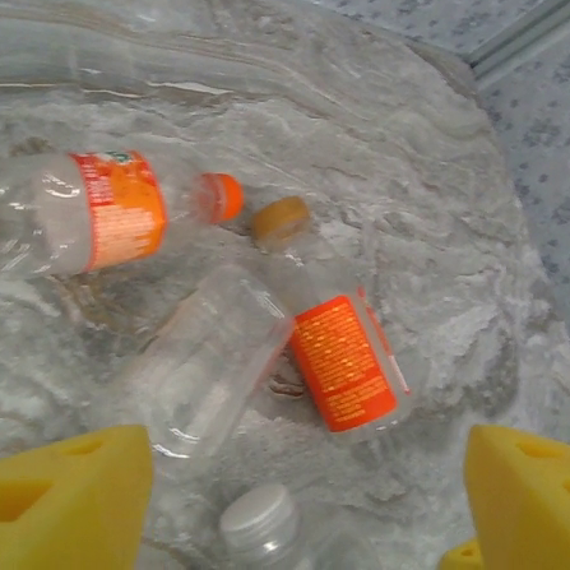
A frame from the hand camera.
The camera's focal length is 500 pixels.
1. Cropping in from just one edge, from which edge, bottom or top, would the orange cap at (227, 197) survive longer than the orange-label bottle at (346, 360)?
bottom
2. Which of the orange cap at (227, 197) or the orange-label bottle at (346, 360) could be slid right, as the camera sees it, without getting any closer to the other?
the orange-label bottle
3. Discarding the one that sits lower in the picture, which of the white cap at (255, 519) or the orange-label bottle at (346, 360) is kept?
the orange-label bottle
4. Interpolating halfway from the orange cap at (227, 197) toward the orange-label bottle at (346, 360), is the new point to the right or left of where you started?
right
